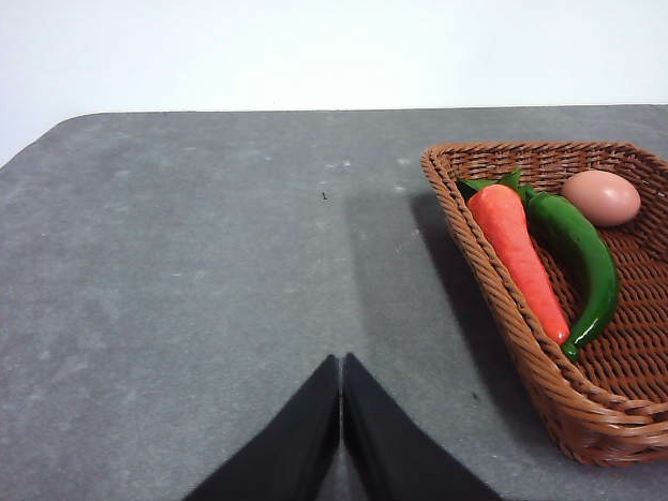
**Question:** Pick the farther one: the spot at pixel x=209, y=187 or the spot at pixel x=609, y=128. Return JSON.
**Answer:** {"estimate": "spot at pixel x=609, y=128"}

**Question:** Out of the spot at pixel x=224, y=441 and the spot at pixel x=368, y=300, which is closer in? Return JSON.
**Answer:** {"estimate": "spot at pixel x=224, y=441"}

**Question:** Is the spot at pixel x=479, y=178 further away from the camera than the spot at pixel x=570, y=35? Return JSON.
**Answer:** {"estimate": false}

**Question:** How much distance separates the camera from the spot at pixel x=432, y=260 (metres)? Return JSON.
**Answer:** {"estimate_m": 0.385}

